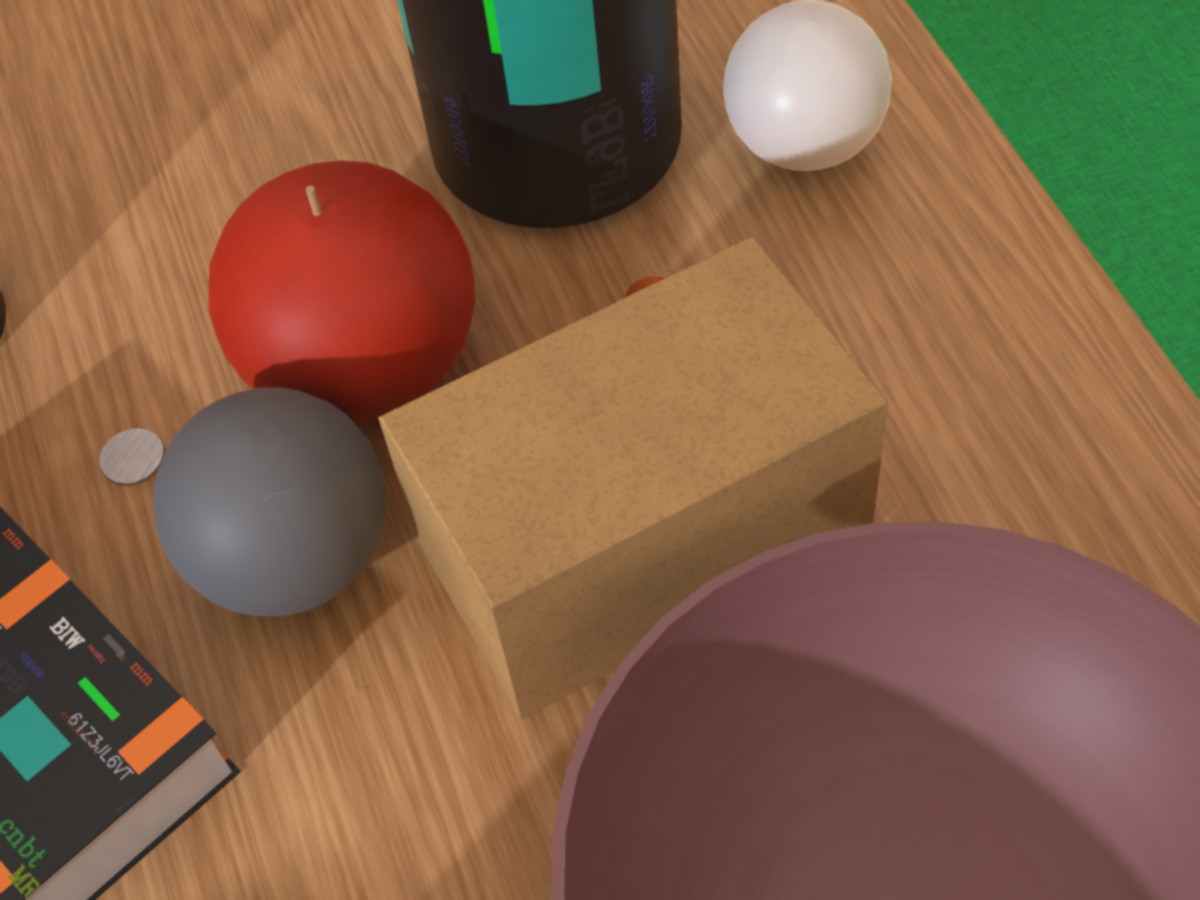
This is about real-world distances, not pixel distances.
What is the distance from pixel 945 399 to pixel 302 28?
11.42 inches

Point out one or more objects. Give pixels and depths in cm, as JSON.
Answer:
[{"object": "ball", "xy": [269, 502], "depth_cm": 46.4}, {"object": "coin", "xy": [131, 457], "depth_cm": 54.7}]

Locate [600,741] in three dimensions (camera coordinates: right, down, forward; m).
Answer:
(0.000, 0.073, 0.426)

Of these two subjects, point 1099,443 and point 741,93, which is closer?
point 1099,443

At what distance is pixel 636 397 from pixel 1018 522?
13.2 centimetres

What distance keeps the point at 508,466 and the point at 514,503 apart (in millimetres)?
12

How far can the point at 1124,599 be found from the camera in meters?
0.436

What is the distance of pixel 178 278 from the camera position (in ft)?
1.934

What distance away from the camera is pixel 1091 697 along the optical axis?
453mm

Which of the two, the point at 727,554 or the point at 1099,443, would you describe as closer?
the point at 727,554

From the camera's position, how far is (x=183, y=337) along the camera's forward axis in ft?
1.887

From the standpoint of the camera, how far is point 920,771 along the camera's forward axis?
467 mm

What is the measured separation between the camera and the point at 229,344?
51.2 centimetres

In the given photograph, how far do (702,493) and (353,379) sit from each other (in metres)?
0.120

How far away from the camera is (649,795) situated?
1.457 ft

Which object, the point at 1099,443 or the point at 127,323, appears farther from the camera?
the point at 127,323

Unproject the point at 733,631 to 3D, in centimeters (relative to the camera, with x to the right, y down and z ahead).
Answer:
(3.6, 4.8, 45.3)

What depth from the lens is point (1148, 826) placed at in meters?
0.443
